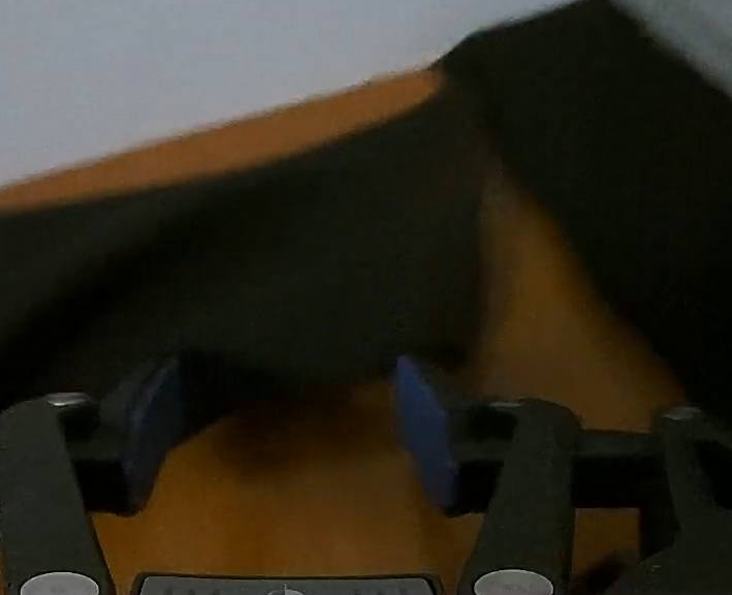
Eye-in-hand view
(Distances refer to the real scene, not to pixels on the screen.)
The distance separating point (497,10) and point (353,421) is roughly eighteen centimetres.
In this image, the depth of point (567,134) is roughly twenty-three centimetres.
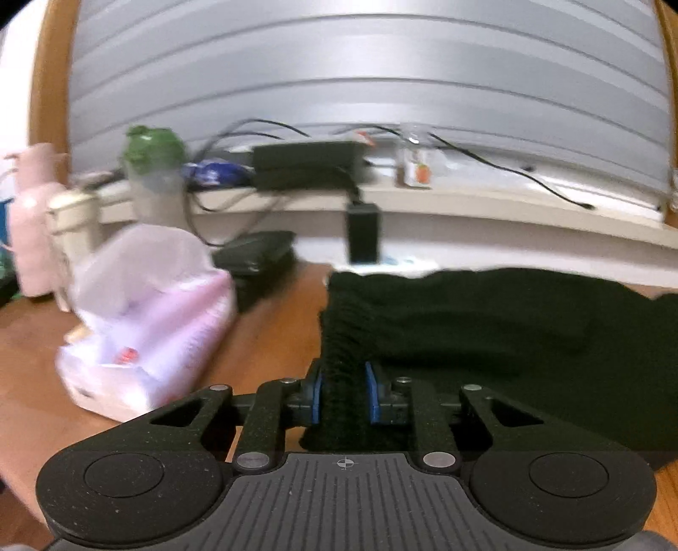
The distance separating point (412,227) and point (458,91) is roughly twenty-three centimetres.
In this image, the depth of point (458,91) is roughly forty centimetres.
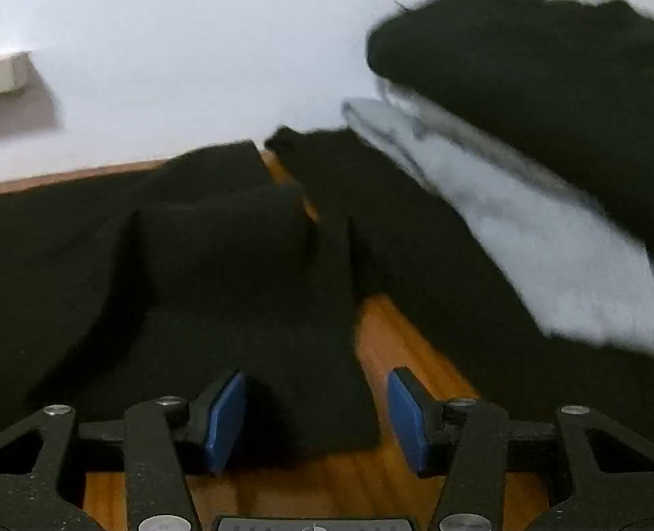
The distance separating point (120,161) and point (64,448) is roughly thirty-nine centimetres.
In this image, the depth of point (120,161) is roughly forty-two centimetres.
